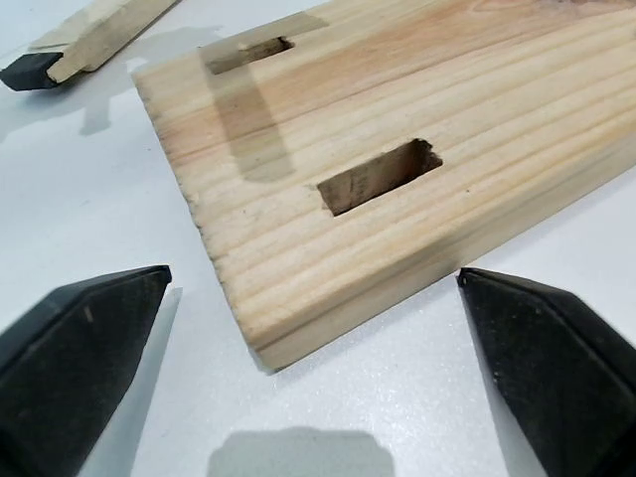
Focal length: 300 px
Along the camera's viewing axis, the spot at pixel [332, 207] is 4 in out.
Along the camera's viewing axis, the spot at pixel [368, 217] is 3 in out.
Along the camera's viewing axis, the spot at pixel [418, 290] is 4 in out.
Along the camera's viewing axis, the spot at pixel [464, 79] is 4 in out.
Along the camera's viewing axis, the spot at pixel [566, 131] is 4 in out.
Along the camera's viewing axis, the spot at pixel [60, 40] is 8 in out.
